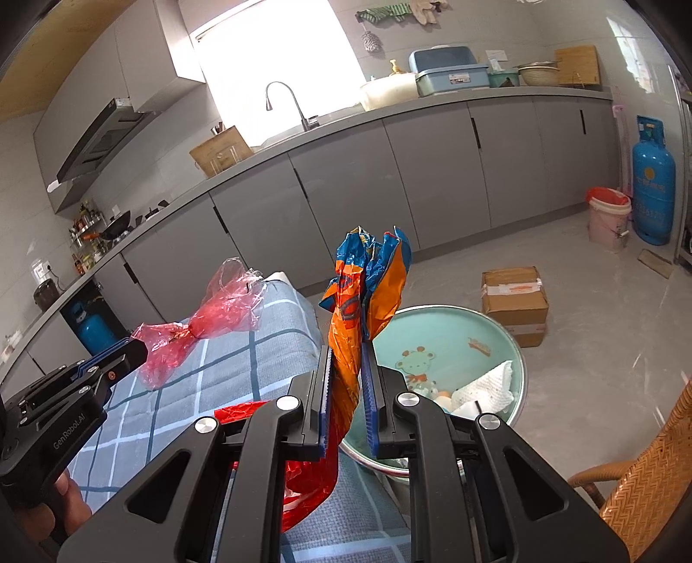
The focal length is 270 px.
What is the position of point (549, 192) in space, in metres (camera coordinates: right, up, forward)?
(1.127, 0.502, 1.069)

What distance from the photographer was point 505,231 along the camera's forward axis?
3.989 feet

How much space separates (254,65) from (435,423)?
190.9 centimetres

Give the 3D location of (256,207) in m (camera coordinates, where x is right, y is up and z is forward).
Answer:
(-0.397, 0.353, 1.159)

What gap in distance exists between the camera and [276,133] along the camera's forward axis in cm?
145.5

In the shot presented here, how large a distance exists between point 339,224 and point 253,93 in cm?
108.0

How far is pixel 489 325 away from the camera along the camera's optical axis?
0.907 feet

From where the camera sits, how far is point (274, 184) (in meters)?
1.104

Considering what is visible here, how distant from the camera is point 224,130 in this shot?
1391 millimetres

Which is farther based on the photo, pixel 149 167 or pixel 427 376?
pixel 149 167

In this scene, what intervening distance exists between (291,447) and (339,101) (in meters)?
1.738

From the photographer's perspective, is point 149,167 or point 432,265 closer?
point 432,265

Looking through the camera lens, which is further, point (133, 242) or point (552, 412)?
point (133, 242)

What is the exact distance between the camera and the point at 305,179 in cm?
109.5

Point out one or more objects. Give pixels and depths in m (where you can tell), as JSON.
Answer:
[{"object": "teal basin", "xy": [437, 328], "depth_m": 0.344}, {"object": "pink bucket", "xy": [608, 216]}, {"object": "wicker chair", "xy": [644, 481]}, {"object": "cardboard box", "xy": [514, 303], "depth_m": 0.677}, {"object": "blue gas cylinder", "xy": [652, 182]}, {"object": "grey cabinets", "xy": [346, 199], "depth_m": 1.148}]

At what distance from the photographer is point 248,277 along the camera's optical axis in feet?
0.536

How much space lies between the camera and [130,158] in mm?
1435

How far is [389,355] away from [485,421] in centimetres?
31.5
